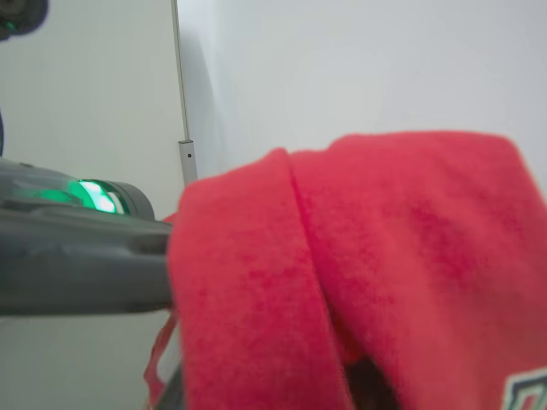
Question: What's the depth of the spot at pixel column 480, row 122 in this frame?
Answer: Approx. 46.6 cm.

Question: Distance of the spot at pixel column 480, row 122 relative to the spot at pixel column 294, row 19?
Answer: Approx. 49.5 cm.

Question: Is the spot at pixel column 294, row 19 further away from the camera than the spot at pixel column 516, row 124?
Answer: Yes.

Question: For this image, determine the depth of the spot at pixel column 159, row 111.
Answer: Approx. 87.0 cm.

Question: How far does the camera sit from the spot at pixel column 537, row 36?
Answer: Approx. 38.2 cm.

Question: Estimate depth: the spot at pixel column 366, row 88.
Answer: Approx. 61.0 cm.

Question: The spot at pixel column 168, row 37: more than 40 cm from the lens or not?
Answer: Yes.

